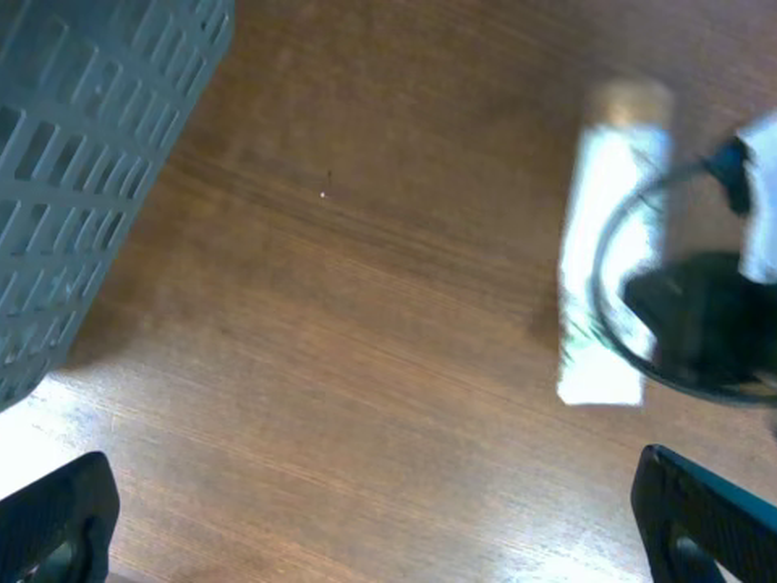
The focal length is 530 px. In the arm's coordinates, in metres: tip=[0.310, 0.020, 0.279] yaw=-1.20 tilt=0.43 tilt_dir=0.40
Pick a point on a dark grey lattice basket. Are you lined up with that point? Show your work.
Dark grey lattice basket: at (29, 94)
Spot straight below the gripper: (383, 329)
Error right in the image: about -0.135 m
Error up in the image: about 0.105 m
Image right, in the arm's axes = (cos(yaw), sin(yaw)) = (cos(-1.20), sin(-1.20)) = (0.362, -0.932)
Image up, in the arm's axes = (-sin(yaw), cos(yaw)) = (0.932, 0.362)
Move = error right * image right + error up * image up = -0.135 * (0.362, -0.932) + 0.105 * (0.932, 0.362) = (0.049, 0.164) m
Goal = tip + move = (0.310, 0.020) + (0.049, 0.164) = (0.359, 0.184) m
Distance to move = sqrt(0.049^2 + 0.164^2) = 0.171 m
Lined up (within 0.02 m)? 0.171 >= 0.02, so no
